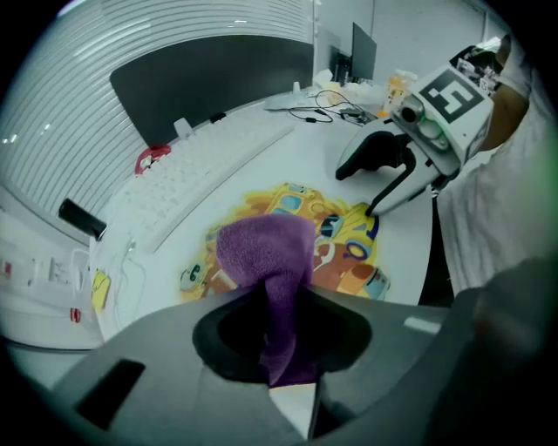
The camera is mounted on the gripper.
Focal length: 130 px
What's the depth to the point at 391,195? (Unit: metres) 0.12 m.
Could you work out the distance between the point at 379,123 and the point at 173,277? (Unit: metres) 0.32 m.
What distance separates the point at 276,126 from the camera? (Unit: metres) 0.23 m.
Could you check if the point at 277,158 is closer to the camera than 0.3 m? Yes or no? Yes.
